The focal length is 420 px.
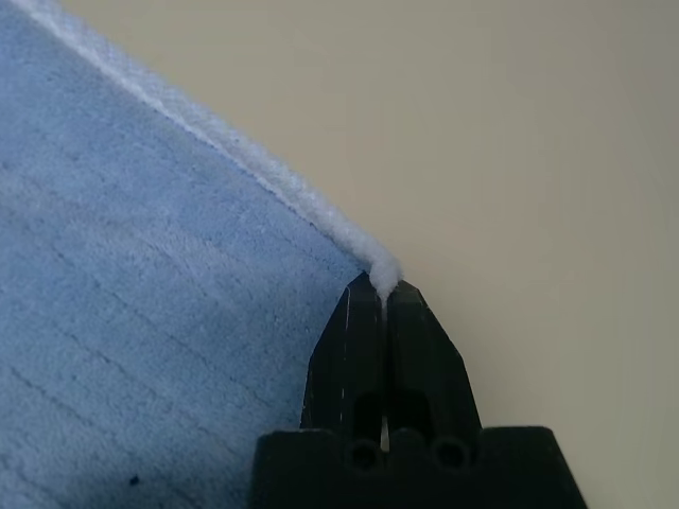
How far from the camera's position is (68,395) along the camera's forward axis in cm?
9.8

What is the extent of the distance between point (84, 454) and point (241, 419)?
3.5 cm

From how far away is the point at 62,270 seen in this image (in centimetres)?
10.3

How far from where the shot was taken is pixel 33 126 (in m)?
0.110

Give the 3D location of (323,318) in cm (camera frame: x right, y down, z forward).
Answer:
(-0.3, 1.7, 11.8)

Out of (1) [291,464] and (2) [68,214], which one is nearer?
(1) [291,464]

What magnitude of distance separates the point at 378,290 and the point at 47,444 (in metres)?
0.085

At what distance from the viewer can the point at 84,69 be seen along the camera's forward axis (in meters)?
0.116

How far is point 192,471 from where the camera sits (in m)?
0.101

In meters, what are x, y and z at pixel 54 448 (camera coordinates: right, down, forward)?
(-0.063, 0.043, 0.095)

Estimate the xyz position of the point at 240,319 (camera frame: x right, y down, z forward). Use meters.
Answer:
(-0.025, 0.017, 0.111)

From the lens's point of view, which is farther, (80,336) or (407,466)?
(80,336)

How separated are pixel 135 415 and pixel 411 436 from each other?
0.225ft

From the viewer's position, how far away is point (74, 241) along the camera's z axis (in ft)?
0.345

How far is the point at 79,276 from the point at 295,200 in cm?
5.9

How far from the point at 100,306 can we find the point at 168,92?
6.2 centimetres

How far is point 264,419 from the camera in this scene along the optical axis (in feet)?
0.356

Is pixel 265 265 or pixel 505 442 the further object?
pixel 265 265

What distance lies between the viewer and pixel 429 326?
9.5cm

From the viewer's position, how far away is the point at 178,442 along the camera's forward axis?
10.1 centimetres
